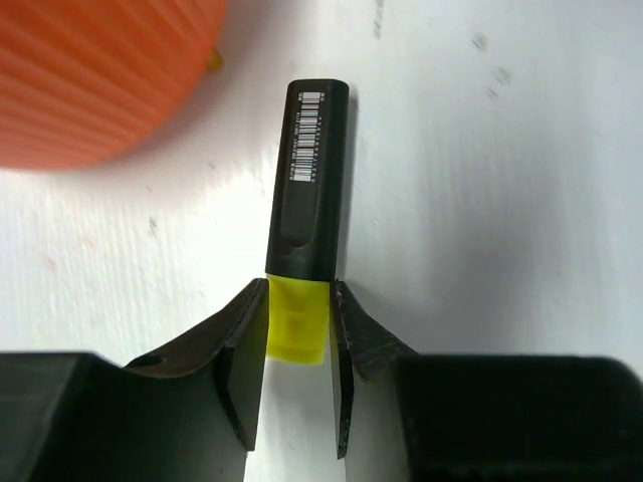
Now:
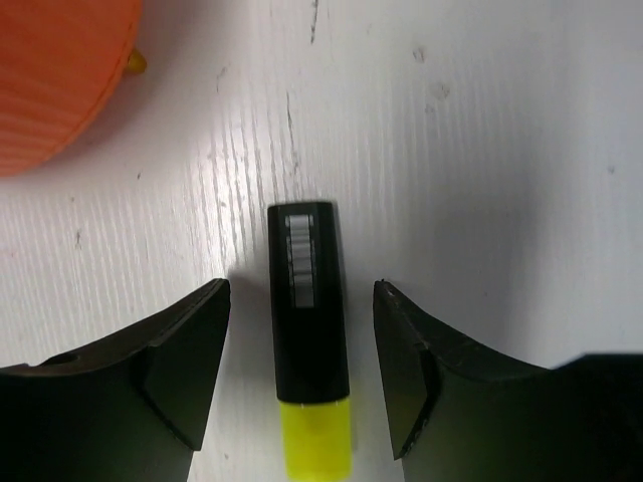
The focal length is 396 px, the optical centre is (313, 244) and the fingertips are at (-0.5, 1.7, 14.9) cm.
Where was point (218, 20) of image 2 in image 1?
[288, 20]
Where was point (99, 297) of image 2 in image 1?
[169, 283]
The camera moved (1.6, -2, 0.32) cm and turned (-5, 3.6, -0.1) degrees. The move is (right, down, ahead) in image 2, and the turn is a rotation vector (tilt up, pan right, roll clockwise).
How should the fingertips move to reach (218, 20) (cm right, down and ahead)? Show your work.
Match in image 1: (288, 20)
Lens distortion: small
Without the rotation = (288, 20) rotated by (5, -3.6, 0.1) degrees = (261, -30)
Disparity in y = -30 - 20 = -50 px
Pixels from centre = -30 - 244 = -274 px
Depth = (focal length · move down - pixels from centre · move ahead) / disparity = (396 · (-2) - (-274) · 0.32) / (-50) = (-792 - (-87.68)) / (-50) = -704.32 / (-50) = 14.1 cm
Right of the camera = (x - centre x) · depth / focal length = (218 - 313) · 14.1 / 396 = -3.4 cm
Down from the camera = (y - centre y) · depth / focal length = (20 - 244) · 14.1 / 396 = -8.0 cm
Offset = (right, down, depth) - fingertips = (-3.4, -8.0, 14.1) - (-0.5, 1.7, 14.9) = (-2.9, -9.7, -0.8) cm
Between the fingers? no
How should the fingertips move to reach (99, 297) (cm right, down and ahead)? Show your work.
Match in image 1: (169, 283)
Lens distortion: small
Without the rotation = (169, 283) rotated by (5, -3.6, 0.1) degrees = (141, 249)
Disparity in y = 249 - 297 = -48 px
Pixels from centre = 249 - 244 = 5 px
Depth = (focal length · move down - pixels from centre · move ahead) / disparity = (396 · (-2) - 5 · 0.32) / (-48) = (-792 - 1.6) / (-48) = -793.6 / (-48) = 16.5 cm
Right of the camera = (x - centre x) · depth / focal length = (99 - 313) · 16.5 / 396 = -8.9 cm
Down from the camera = (y - centre y) · depth / focal length = (297 - 244) · 16.5 / 396 = 2.2 cm
Offset = (right, down, depth) - fingertips = (-8.9, 2.2, 16.5) - (-0.5, 1.7, 14.9) = (-8.4, 0.5, 1.6) cm
Between the fingers? no
